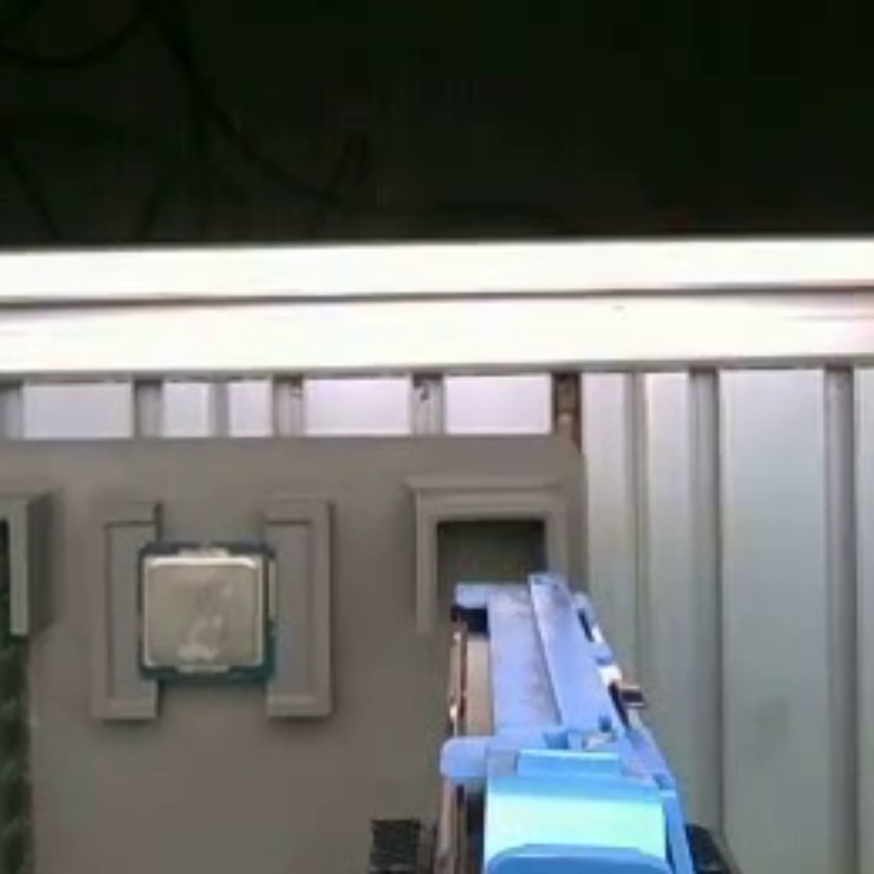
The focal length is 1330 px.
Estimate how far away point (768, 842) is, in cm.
38.7
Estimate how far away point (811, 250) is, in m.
0.385
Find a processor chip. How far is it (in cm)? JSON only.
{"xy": [203, 596], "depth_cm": 35.8}
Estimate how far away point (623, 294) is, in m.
0.385
